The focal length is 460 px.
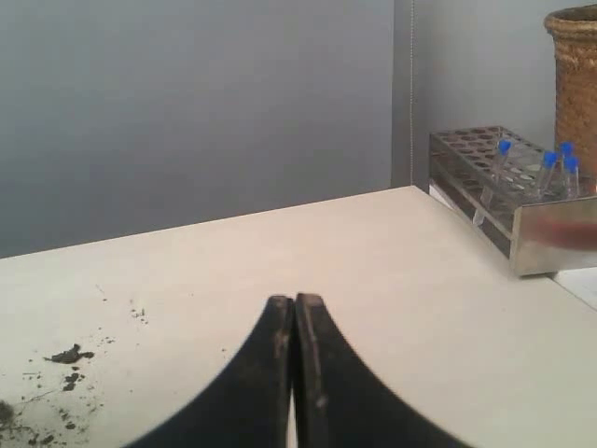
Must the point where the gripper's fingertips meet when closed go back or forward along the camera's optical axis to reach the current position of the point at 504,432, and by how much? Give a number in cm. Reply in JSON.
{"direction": "forward", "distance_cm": 21.7}

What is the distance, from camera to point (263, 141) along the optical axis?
38.01 inches

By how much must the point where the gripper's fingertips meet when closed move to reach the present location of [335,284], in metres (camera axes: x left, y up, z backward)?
(-0.045, -0.059, -0.406)

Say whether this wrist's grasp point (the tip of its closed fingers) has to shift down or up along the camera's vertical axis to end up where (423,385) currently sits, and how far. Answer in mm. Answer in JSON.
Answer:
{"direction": "down", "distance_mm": 118}

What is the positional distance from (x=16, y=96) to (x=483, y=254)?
2.565 ft

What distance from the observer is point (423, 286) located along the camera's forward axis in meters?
0.510

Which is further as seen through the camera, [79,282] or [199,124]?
[199,124]

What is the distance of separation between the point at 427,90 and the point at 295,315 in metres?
1.012

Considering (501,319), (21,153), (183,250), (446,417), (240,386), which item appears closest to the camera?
(240,386)

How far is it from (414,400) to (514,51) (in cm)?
71.9

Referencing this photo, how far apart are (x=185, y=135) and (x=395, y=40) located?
1.644ft

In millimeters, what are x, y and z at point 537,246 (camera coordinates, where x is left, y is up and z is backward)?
(-253, -44, -486)

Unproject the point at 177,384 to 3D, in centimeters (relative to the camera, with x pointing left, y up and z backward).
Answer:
(10.5, -15.8, -40.7)

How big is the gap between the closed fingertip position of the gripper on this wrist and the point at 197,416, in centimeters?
5.6

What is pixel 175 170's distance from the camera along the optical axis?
923 millimetres

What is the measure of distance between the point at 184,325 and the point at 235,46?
0.585 m

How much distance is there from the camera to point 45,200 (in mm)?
867

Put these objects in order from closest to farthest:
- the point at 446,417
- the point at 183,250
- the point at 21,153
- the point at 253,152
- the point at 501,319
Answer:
the point at 446,417 → the point at 501,319 → the point at 183,250 → the point at 21,153 → the point at 253,152

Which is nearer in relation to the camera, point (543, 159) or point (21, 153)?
point (543, 159)

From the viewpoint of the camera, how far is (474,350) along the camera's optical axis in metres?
0.415

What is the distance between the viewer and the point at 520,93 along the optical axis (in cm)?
86.6

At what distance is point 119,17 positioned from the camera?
80.0 cm

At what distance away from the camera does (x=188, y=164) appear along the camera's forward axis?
92.8 centimetres

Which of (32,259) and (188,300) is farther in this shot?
(32,259)

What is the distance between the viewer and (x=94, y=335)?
0.480m

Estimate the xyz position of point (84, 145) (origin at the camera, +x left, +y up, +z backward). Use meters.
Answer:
(0.391, 0.109, -0.853)

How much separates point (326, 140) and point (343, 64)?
16.2cm
